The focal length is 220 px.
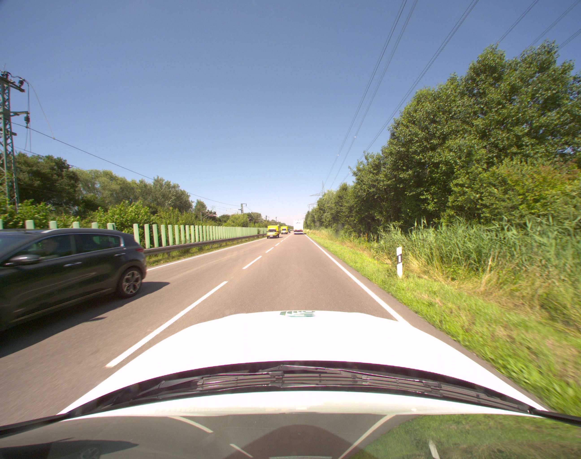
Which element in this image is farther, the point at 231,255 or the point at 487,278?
the point at 231,255

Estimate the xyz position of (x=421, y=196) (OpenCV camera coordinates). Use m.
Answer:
(6.17, -1.51, 10.58)

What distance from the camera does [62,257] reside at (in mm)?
3843

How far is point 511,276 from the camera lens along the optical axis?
4.90 m

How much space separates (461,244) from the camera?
6843 millimetres

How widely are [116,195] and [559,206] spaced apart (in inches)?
2709

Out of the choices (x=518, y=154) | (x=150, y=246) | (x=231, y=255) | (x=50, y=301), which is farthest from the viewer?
(x=231, y=255)

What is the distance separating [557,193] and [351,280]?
6350mm

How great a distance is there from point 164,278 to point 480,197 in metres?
11.5

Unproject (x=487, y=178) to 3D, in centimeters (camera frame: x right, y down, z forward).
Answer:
(700, -176, 788)

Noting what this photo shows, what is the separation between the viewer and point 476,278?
5.60 meters

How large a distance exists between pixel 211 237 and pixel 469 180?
58.1 feet

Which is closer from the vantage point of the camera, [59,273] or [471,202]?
[59,273]

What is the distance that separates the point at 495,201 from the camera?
708 cm

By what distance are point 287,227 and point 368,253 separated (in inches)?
2277

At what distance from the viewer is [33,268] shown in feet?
11.0

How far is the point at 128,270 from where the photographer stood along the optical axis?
5121 mm

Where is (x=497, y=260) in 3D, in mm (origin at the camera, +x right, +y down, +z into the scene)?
(5426, 852, 5813)

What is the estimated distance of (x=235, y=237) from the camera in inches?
1010

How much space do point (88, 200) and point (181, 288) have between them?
2049 inches

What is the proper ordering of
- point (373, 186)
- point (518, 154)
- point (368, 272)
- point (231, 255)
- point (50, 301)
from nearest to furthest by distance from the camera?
point (50, 301)
point (368, 272)
point (518, 154)
point (231, 255)
point (373, 186)

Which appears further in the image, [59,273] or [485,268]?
[485,268]

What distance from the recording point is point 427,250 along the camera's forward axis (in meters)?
7.46
